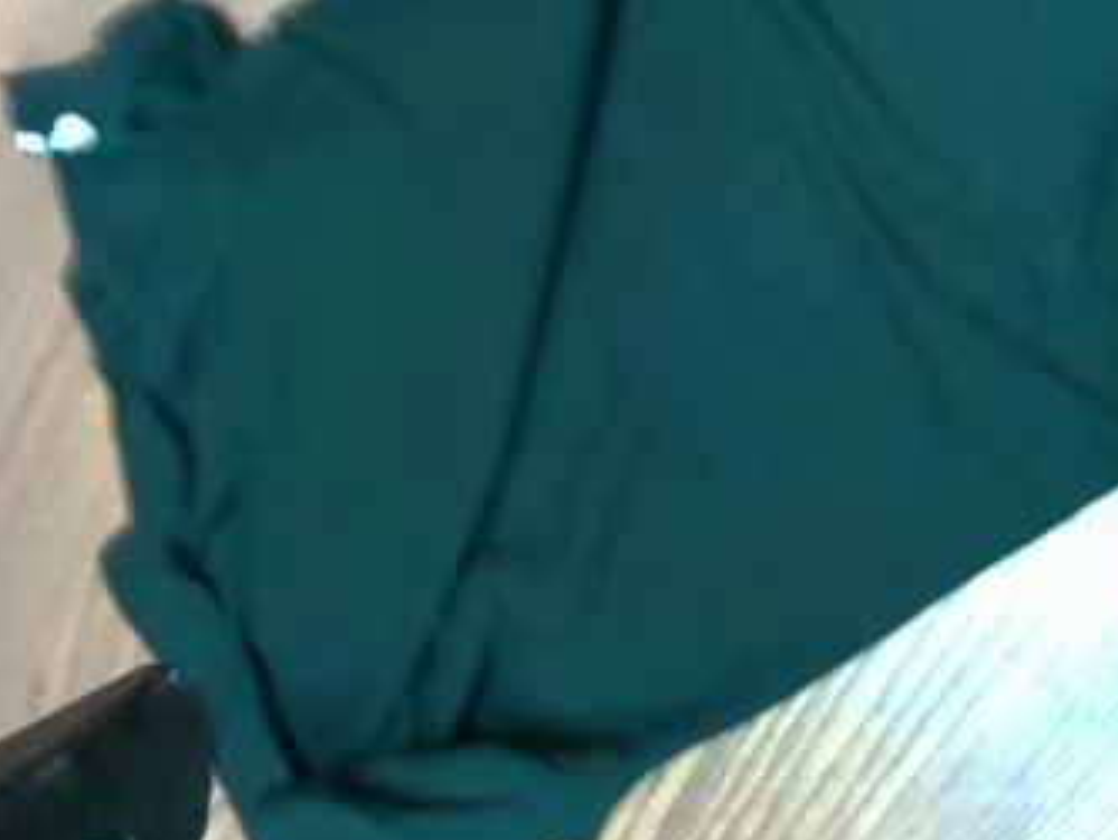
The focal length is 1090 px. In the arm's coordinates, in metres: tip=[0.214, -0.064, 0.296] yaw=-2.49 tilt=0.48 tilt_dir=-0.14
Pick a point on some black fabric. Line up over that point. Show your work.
Black fabric: at (841, 136)
Spot straight below the gripper: (1020, 352)
Error right in the image ≈ -0.067 m
Error up in the image ≈ 0.077 m
Image right, in the arm's axes = (cos(yaw), sin(yaw)) = (cos(-2.49), sin(-2.49)) = (-0.795, -0.606)
Image up, in the arm's axes = (-sin(yaw), cos(yaw)) = (0.606, -0.795)
Move = error right × image right + error up × image up = -0.067 × (-0.795, -0.606) + 0.077 × (0.606, -0.795) = (0.100, -0.021) m
Goal = tip + move = (0.214, -0.064) + (0.100, -0.021) = (0.314, -0.085) m
Length of the move = √(0.100² + (-0.021)²) = 0.102 m
Lined up already (within 0.02 m)? 0.102 ≥ 0.02, so no
